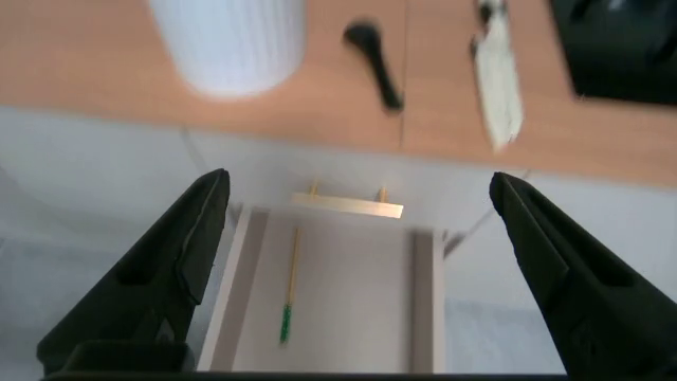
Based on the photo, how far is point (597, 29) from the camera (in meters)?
0.488

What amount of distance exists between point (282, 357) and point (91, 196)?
0.430 m

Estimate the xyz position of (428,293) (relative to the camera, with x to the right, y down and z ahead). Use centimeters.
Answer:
(15.7, 17.7, 58.9)

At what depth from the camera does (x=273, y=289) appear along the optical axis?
2.241 feet

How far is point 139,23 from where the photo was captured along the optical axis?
1.460ft

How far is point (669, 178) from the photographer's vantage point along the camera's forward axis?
1.175 feet

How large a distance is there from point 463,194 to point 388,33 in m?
0.234

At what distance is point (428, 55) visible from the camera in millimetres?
435

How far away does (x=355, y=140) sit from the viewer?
0.360m

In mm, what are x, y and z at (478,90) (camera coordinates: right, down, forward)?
(164, -116, 400)

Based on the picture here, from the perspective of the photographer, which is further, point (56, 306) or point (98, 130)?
point (56, 306)

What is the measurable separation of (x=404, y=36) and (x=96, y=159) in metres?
0.432

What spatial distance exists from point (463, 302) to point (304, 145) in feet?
2.856

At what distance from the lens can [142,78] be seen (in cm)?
39.1

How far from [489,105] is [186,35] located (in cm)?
31.1

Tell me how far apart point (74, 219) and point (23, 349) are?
0.595m

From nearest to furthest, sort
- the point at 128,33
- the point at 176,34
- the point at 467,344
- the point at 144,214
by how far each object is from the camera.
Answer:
the point at 176,34 < the point at 128,33 < the point at 144,214 < the point at 467,344

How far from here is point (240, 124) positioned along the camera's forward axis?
1.192ft

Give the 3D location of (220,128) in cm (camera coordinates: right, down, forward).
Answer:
(-12.2, -6.4, 36.0)

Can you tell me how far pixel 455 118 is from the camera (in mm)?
380

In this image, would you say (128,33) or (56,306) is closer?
(128,33)

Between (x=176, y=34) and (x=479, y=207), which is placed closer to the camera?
(x=176, y=34)

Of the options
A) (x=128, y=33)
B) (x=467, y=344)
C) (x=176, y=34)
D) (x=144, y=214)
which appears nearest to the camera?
(x=176, y=34)
